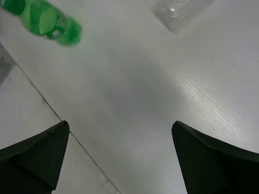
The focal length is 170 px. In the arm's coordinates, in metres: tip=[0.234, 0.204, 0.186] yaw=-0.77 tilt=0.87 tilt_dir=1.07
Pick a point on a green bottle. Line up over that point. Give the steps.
Green bottle: pixel (42, 20)
Spot straight below the gripper: (151, 107)
Gap right in the image: about -0.163 m
Gap up in the image: about 0.150 m
Image right, in the arm's axes = (cos(yaw), sin(yaw)) = (cos(-0.77), sin(-0.77)) = (0.718, -0.696)
Image up, in the arm's axes = (-sin(yaw), cos(yaw)) = (0.696, 0.718)
Move = gap right * image right + gap up * image up = -0.163 * (0.718, -0.696) + 0.150 * (0.696, 0.718) = (-0.013, 0.221) m
Target = tip + move = (0.234, 0.204) + (-0.013, 0.221) = (0.221, 0.425) m
Length of the move = sqrt((-0.013)^2 + 0.221^2) = 0.221 m
Already lined up (within 0.02 m)? 0.221 >= 0.02, so no
